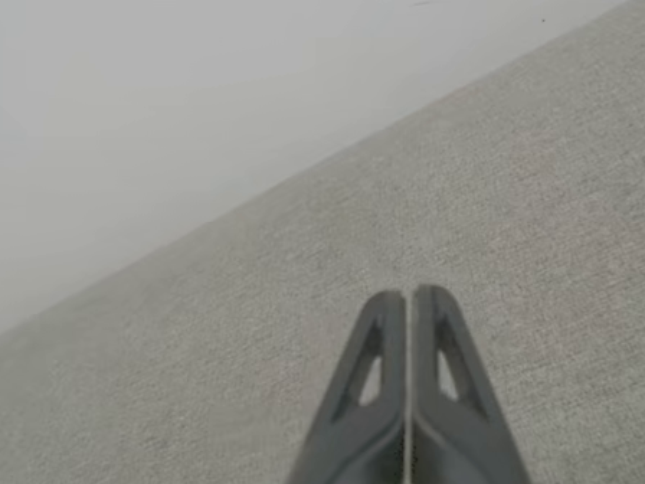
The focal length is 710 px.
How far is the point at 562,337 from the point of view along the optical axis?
24.0 centimetres

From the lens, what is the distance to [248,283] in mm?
391

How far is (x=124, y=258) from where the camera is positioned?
745mm

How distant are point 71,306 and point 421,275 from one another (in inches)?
12.15

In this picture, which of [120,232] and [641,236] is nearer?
[641,236]

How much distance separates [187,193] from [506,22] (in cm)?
34.0

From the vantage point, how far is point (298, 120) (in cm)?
66.3

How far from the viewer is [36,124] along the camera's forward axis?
67.0 cm

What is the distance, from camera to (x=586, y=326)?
237mm

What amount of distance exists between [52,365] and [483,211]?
290 millimetres

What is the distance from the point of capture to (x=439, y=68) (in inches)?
24.94

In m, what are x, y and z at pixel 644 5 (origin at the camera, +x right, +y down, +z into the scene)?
(0.189, -0.139, 0.393)

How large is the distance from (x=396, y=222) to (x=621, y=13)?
19.5 cm

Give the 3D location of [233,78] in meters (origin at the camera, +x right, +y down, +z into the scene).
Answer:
(-0.079, -0.148, 0.643)

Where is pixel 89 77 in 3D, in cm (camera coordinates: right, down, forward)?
(-20.5, -14.8, 64.4)

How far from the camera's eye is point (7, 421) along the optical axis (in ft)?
1.430

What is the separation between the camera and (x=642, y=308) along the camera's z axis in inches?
9.03

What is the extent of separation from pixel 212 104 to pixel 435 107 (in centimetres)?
27.9

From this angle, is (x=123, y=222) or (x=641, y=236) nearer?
(x=641, y=236)

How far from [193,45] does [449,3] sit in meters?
0.228
